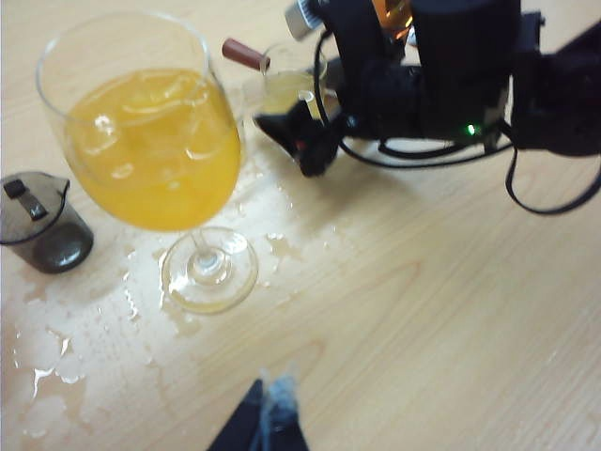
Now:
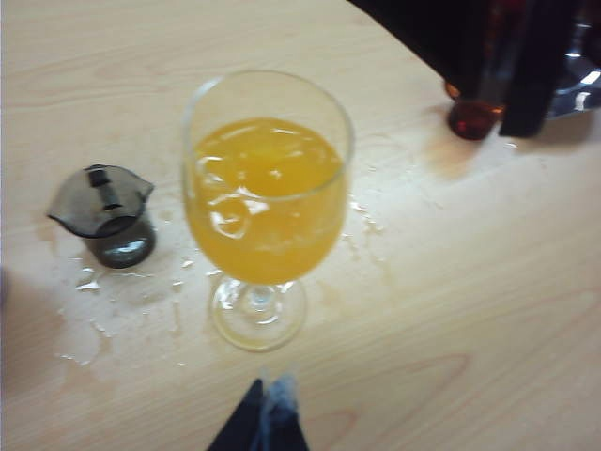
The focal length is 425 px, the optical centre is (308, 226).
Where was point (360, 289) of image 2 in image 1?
[304, 231]
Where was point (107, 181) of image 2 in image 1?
[25, 190]
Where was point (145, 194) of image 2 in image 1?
[63, 191]
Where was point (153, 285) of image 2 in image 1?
[100, 279]
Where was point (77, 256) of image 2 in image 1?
[18, 272]
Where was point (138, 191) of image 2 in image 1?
[57, 190]
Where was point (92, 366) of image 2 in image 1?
[58, 369]
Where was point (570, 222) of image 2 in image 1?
hidden
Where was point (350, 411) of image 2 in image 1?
[319, 340]
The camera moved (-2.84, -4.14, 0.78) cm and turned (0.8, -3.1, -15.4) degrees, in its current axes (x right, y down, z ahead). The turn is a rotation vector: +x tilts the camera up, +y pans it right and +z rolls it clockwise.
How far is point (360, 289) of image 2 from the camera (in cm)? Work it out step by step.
In image 1: (304, 231)
Lens distortion: small
Corrected for the turn = (304, 231) rotated by (-0.8, 3.1, 15.4) degrees = (325, 239)
Shift in y = 239 − 289 = -50 px
Pixels from centre = 239 − 226 = 13 px
Depth = (focal length × move down − pixels from centre × move ahead) ÷ shift = (425 × (-4.14) − 13 × 0.78) ÷ (-50) = (-1759.5 − 10.14) ÷ (-50) = -1769.64 ÷ (-50) = 35.4 cm
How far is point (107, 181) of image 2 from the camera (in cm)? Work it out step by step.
In image 1: (25, 190)
Lens distortion: small
Corrected for the turn = (25, 190) rotated by (-0.8, 3.1, 15.4) degrees = (75, 129)
Shift in y = 129 − 181 = -52 px
Pixels from centre = 129 − 226 = -97 px
Depth = (focal length × move down − pixels from centre × move ahead) ÷ shift = (425 × (-4.14) − (-97) × 0.78) ÷ (-52) = (-1759.5 − (-75.66)) ÷ (-52) = -1683.84 ÷ (-52) = 32.4 cm
